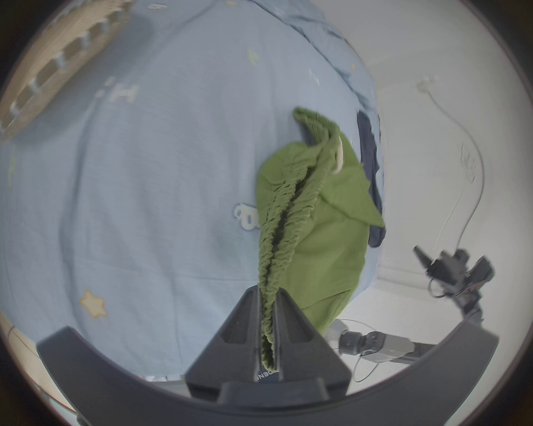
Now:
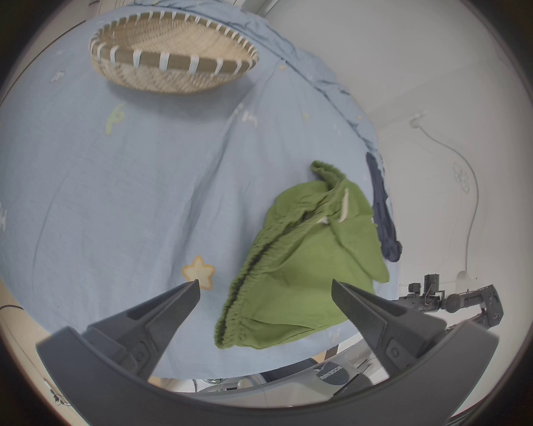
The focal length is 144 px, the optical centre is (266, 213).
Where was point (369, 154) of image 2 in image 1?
[362, 113]
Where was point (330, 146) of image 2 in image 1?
[290, 99]
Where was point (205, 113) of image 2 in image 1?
[66, 118]
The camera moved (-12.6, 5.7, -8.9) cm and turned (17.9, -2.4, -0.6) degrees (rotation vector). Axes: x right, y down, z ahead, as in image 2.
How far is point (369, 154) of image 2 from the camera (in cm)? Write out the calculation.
Match in image 1: (362, 113)
Lens distortion: too large to triangulate
Depth by eye ≈ 63.2 cm
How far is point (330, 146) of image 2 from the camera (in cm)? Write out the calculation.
Match in image 1: (290, 99)
Lens distortion: too large to triangulate
Depth by eye ≈ 37.7 cm
